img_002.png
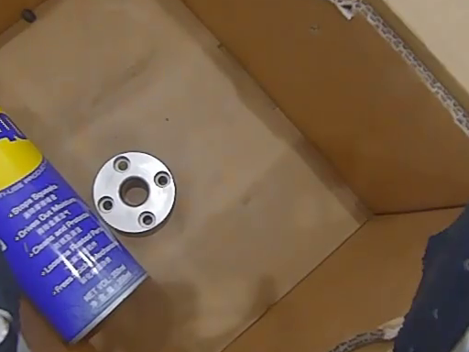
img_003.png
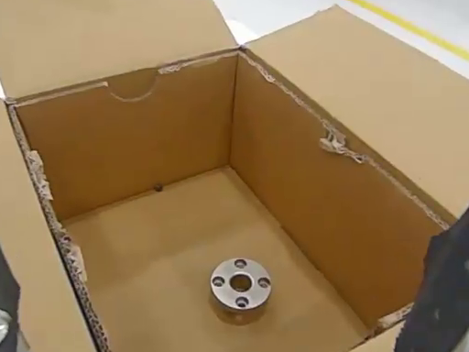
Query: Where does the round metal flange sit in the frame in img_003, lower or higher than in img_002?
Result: lower
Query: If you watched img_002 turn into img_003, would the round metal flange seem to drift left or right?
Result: right
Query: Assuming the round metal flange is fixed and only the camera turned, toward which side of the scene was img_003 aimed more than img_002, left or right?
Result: left
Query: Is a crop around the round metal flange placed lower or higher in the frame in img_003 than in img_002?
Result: lower
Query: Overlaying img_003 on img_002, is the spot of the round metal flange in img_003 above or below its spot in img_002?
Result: below
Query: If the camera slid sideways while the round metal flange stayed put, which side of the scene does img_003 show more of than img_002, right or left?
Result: left
